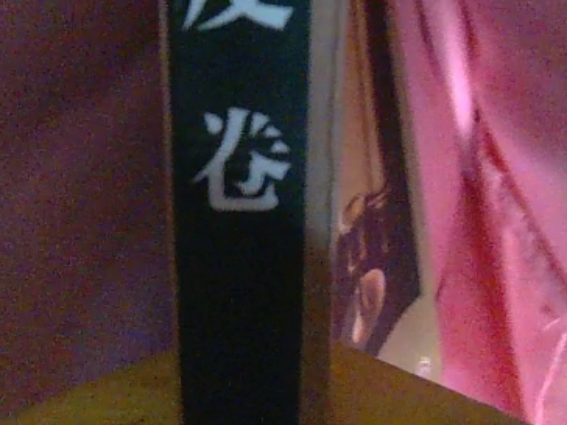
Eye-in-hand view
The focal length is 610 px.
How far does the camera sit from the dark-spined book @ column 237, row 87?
49 millimeters.
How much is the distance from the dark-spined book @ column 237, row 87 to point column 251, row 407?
29 millimeters.
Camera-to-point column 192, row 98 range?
49 millimeters.
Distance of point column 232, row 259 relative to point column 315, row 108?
15 millimeters.
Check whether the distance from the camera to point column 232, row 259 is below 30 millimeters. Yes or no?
No.
